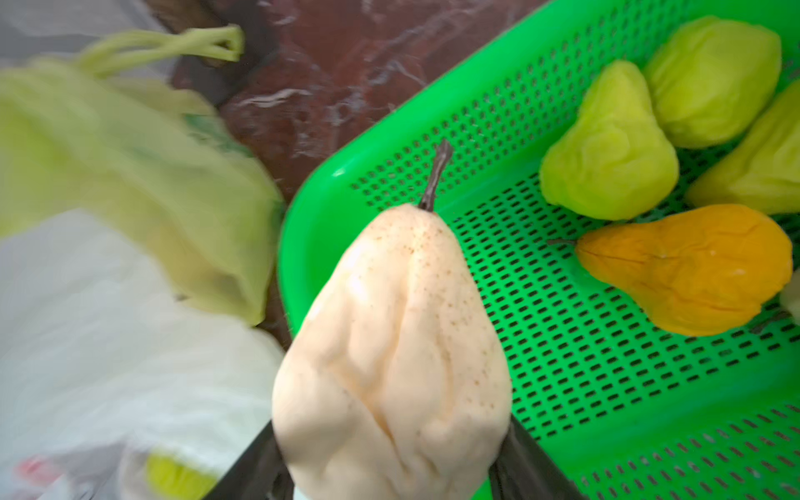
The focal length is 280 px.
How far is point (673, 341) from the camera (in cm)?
18.6
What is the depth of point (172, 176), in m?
0.208
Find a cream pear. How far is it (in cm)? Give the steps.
Position in the image: (390, 345)
Edge pixels: (281, 365), (485, 313)
Apparent size = √((485 − 281)² + (365 − 313)²) = 211 px
Real size ≈ 5.7 cm
Depth = focal length × real size ÷ apparent size = 280 × 5.7 ÷ 211 = 7.6 cm
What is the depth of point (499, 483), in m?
0.083
